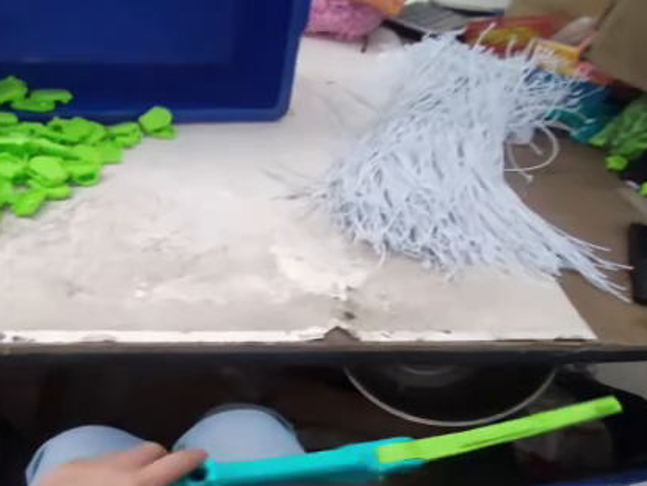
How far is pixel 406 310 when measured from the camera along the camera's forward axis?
0.440 m

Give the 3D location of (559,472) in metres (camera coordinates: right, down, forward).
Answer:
(0.467, 0.587, 0.899)

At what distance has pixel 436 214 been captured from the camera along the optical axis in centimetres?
52.8

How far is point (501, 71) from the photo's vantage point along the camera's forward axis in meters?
0.798

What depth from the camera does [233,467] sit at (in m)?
0.307

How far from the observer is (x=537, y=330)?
1.485ft

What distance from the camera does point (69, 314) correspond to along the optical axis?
0.361 metres

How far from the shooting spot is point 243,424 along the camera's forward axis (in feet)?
1.319

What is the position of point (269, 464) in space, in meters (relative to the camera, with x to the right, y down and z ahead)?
(-0.039, 0.215, 0.325)

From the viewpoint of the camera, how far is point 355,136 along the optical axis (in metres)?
0.664

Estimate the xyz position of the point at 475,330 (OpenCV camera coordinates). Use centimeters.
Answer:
(13.2, 10.2, 43.8)

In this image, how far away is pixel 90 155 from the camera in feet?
1.708
